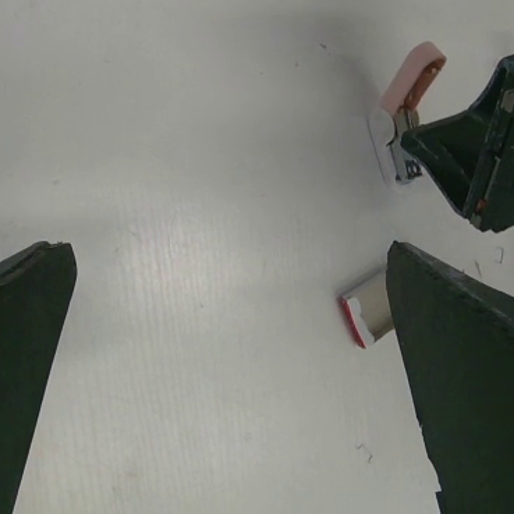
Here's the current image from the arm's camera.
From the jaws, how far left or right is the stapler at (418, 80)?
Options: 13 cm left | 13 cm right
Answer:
13 cm right
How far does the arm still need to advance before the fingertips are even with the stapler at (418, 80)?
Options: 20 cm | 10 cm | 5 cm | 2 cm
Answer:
20 cm
